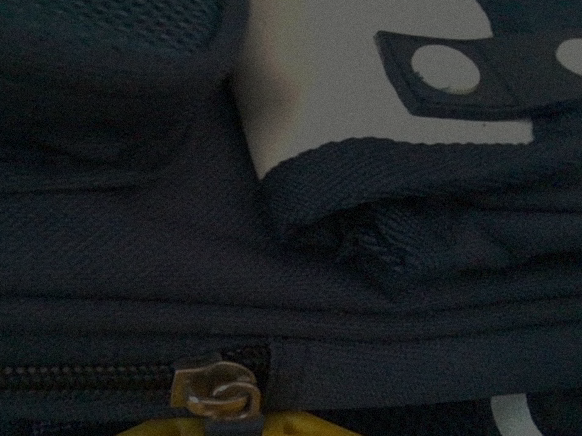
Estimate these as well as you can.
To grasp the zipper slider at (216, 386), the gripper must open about 1.4 cm.
